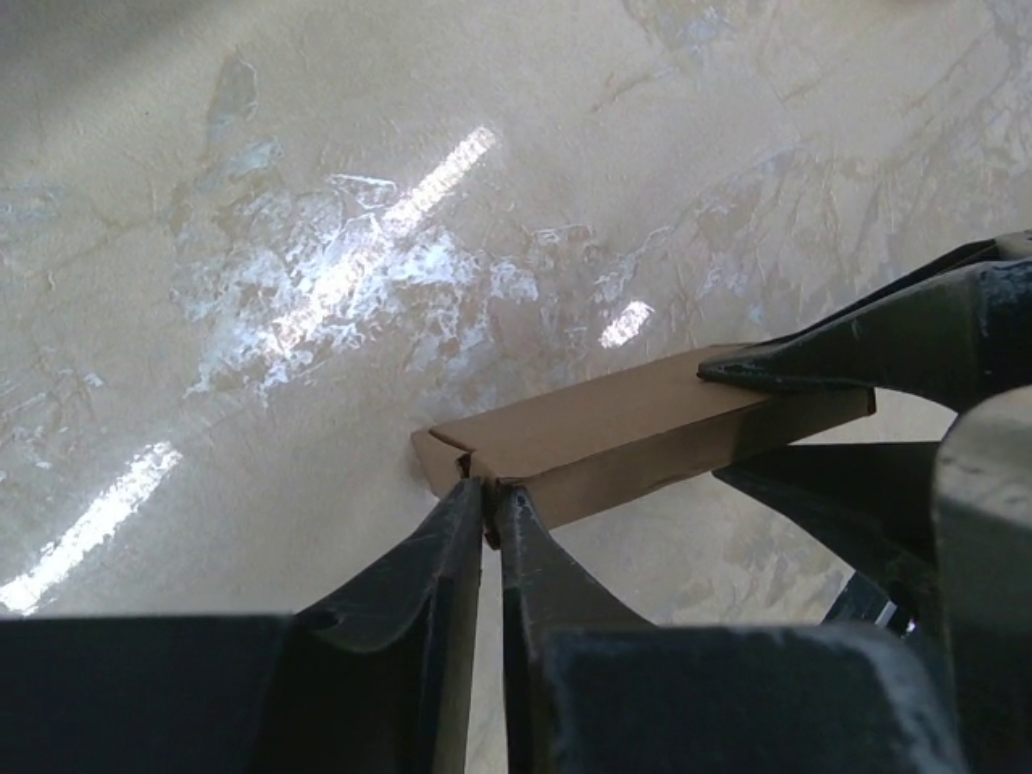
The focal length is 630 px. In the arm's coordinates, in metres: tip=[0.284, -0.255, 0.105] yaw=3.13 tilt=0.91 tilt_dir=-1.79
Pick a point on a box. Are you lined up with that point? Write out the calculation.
Box: at (603, 442)
Going straight down, the gripper lands at: (436, 467)
Error right in the picture ≈ 0.031 m
Error up in the picture ≈ 0.012 m
Picture right, in the arm's axes = (cos(yaw), sin(yaw)) = (cos(3.13), sin(3.13)) = (-1.000, 0.012)
Picture up, in the arm's axes = (-sin(yaw), cos(yaw)) = (-0.012, -1.000)
Move = error right * picture right + error up * picture up = 0.031 * (-1.000, 0.012) + 0.012 * (-0.012, -1.000) = (-0.031, -0.012) m
New position = tip + move = (0.284, -0.255) + (-0.031, -0.012) = (0.253, -0.267) m
Length of the move = sqrt((-0.031)^2 + (-0.012)^2) = 0.033 m
Lined up (within 0.02 m)? 0.033 >= 0.02, so no
